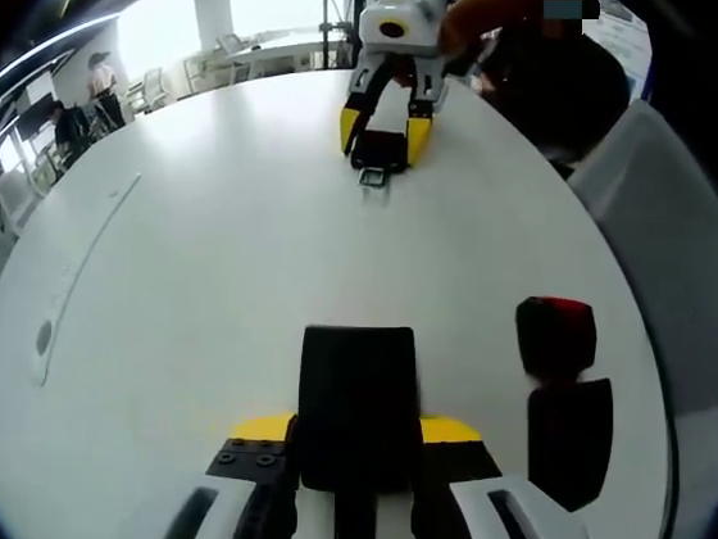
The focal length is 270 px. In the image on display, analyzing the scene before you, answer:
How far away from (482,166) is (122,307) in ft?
1.21

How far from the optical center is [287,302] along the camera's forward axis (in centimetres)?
16.0

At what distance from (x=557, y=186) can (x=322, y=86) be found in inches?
16.73

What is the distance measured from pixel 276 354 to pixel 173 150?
341 millimetres

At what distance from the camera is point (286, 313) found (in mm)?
156

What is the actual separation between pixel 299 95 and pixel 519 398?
49.9cm

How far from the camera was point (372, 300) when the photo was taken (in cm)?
16.3

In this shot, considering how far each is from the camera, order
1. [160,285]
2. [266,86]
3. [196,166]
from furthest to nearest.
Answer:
[266,86], [196,166], [160,285]

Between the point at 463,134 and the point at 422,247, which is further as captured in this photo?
the point at 463,134

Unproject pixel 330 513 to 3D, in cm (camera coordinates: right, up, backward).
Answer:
(-1.3, -11.8, -9.1)

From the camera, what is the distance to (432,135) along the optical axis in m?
0.30

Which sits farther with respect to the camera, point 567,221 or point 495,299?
point 567,221

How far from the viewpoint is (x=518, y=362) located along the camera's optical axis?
5.52 inches

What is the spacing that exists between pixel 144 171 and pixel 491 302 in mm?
421

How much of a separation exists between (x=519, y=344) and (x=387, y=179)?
0.567 feet

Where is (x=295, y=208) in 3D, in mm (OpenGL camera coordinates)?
(-50, 49, -209)

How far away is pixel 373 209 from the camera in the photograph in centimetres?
20.9

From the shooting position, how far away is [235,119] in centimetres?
33.5

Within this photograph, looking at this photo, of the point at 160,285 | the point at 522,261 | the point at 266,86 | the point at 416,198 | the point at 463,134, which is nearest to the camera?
the point at 160,285

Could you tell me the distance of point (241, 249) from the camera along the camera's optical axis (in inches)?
7.23

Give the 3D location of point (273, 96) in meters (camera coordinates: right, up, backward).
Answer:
(-0.147, 0.309, -0.395)

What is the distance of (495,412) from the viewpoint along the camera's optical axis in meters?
0.12

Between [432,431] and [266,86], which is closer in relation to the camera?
[432,431]
